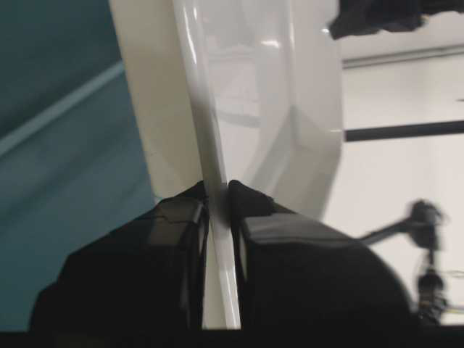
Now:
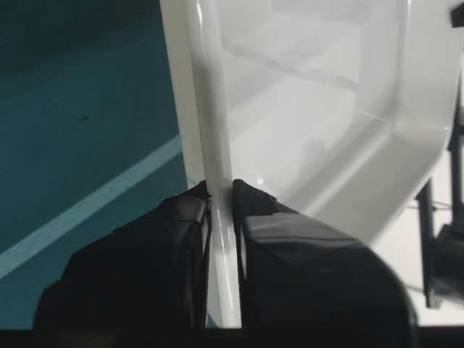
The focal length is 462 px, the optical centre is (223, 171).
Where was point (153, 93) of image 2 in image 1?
out of view
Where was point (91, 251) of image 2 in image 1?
on the gripper
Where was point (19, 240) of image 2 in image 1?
out of view
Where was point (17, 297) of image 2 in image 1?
out of view
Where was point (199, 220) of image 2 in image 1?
on the gripper
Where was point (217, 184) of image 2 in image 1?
moved
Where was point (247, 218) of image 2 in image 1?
on the gripper
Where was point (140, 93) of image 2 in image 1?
out of view
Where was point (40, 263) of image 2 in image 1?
out of view
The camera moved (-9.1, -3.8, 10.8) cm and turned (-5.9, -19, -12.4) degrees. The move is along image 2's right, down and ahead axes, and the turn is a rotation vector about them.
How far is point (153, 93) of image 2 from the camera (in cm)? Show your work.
Same point in image 1: out of view, so can't triangulate
Estimated depth: about 26.7 cm
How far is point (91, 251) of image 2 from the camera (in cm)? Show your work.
Same point in image 1: it moves with the camera, so can't triangulate
Estimated depth: about 9.0 cm
